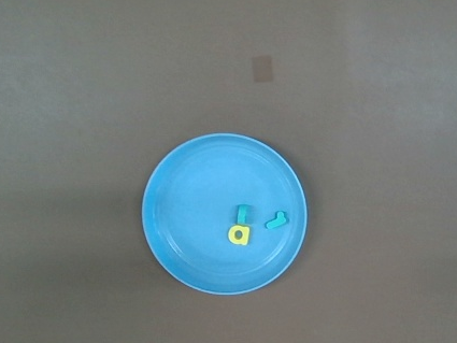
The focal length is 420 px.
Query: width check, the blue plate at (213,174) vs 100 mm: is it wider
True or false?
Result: true
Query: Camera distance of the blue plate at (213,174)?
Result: about 51.1 cm
